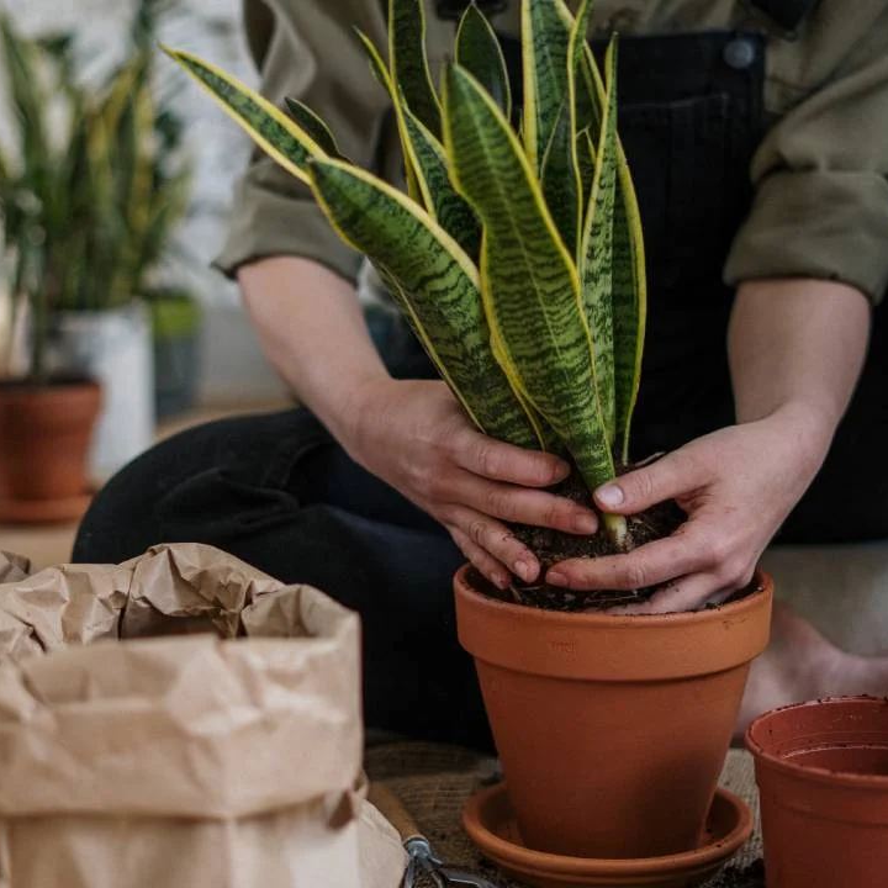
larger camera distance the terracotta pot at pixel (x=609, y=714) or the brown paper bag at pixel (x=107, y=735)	terracotta pot
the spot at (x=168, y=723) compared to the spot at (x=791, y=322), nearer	spot at (x=168, y=723)
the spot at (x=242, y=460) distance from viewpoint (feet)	5.1
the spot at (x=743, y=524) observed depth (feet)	4.1
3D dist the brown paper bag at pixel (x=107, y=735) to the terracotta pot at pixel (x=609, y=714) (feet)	1.0
